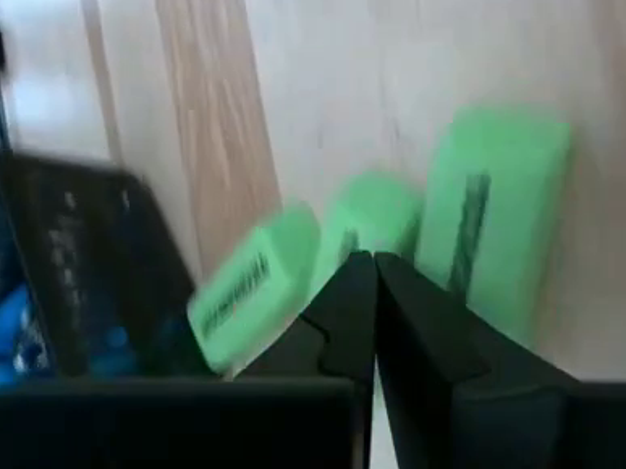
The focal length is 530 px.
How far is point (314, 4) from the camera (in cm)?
13.0
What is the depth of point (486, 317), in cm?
9.5
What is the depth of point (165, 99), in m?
0.182
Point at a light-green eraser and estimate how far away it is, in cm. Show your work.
Position in the image: (497, 170)
Endpoints: (425, 206), (551, 233)
Size in pixels = √((551 - 425)² + (233 - 206)²) = 129 px
Physical size ≈ 2.4 cm
Depth = focal length · physical size / size in pixels = 530 · 2.4 / 129 = 9.9 cm
